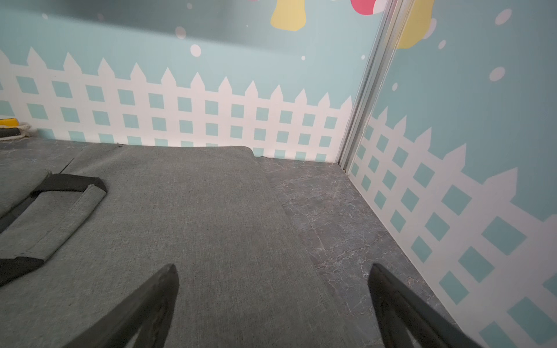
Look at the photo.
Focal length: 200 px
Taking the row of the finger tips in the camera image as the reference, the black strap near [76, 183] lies above it.
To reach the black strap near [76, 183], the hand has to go left.
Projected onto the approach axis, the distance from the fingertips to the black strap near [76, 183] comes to 0.162 m.
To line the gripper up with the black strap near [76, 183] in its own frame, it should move 0.268 m left and 0.043 m down.
